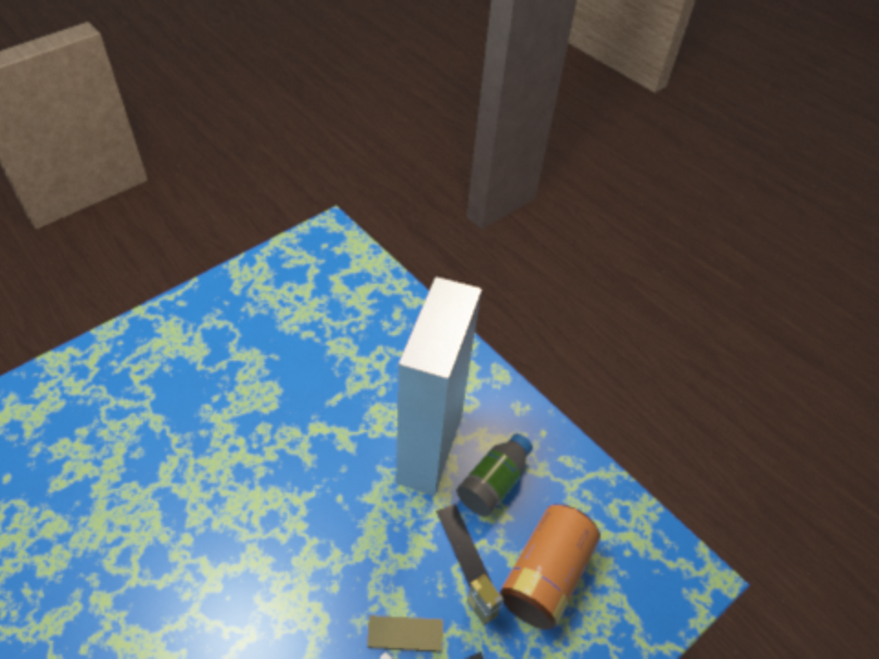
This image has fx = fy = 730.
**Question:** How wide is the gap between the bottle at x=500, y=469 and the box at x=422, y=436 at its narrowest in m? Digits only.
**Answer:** 0.024

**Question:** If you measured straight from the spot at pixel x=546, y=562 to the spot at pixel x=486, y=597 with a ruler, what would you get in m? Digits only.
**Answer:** 0.074

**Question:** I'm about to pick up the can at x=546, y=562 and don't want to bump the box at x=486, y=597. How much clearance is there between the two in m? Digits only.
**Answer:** 0.007

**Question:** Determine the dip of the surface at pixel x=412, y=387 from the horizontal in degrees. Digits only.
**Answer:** 90

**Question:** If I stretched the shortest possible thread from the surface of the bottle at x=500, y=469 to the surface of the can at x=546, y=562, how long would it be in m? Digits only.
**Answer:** 0.048

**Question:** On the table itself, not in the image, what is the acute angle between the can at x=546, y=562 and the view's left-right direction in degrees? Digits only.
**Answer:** 59

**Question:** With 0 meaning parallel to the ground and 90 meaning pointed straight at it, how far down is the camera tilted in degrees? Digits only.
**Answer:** 51

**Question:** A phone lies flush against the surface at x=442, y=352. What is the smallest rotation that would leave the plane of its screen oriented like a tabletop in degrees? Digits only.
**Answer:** 0

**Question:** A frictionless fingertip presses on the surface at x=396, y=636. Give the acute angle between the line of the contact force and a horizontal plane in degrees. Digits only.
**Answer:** 90

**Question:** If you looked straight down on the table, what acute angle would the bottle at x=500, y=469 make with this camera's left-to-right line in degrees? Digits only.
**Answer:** 52

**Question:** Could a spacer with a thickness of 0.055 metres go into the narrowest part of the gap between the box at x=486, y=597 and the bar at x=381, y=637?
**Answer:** no

